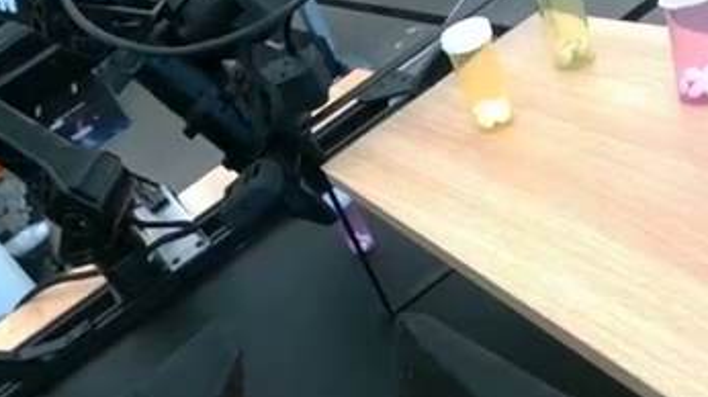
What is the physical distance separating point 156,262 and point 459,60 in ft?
1.297

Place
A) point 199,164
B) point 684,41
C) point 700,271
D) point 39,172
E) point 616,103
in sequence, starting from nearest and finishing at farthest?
point 700,271 → point 684,41 → point 616,103 → point 39,172 → point 199,164

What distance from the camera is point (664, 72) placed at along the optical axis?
1.257ft

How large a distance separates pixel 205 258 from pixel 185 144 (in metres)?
2.453

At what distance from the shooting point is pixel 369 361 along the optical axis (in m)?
0.493

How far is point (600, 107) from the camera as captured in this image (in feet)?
1.246

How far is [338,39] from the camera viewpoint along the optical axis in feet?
10.546

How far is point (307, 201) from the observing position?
555 millimetres

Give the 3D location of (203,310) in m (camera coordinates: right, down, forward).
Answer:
(-0.144, 0.107, 0.614)

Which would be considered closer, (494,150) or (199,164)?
(494,150)

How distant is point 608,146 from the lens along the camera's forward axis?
35.3 cm

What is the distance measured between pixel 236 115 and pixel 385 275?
0.180 meters

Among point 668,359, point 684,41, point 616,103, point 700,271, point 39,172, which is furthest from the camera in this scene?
point 39,172

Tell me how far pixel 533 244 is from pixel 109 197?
0.420 meters

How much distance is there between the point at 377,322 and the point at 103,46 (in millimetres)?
297

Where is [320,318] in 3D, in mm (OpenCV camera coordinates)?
(-30, 100, 549)

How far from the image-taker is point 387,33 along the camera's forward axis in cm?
304.4

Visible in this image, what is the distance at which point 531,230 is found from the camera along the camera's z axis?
12.86 inches

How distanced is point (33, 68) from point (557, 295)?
11.968ft

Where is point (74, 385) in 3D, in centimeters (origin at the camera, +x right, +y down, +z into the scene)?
(-26.8, 18.0, 59.6)

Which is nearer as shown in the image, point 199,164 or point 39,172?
point 39,172

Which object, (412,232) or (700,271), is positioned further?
(412,232)

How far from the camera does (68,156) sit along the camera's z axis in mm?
587
